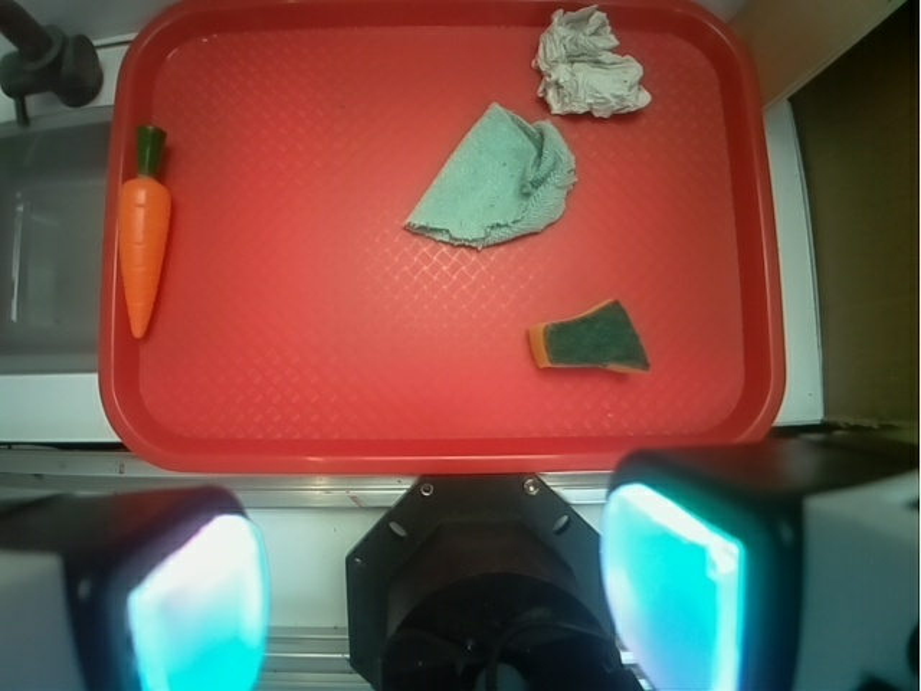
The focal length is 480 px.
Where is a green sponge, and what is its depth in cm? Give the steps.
Position in the image: (590, 341)
Opposite edges: (530, 336), (639, 336)
Size in pixels = 639 - 530 = 109 px
Real size: about 6.0 cm
Distance from the camera = focal length * real size / size in pixels = 480 * 6.0 / 109 = 26.4 cm
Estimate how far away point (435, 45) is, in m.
0.294
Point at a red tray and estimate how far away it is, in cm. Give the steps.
Position in the image: (433, 434)
Opposite edges: (105, 236), (773, 236)
Size in pixels = 773 - 105 = 668 px
Real size: about 40.5 cm
Distance from the camera = focal length * real size / size in pixels = 480 * 40.5 / 668 = 29.1 cm
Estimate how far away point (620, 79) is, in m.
0.277
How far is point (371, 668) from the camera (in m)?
0.257
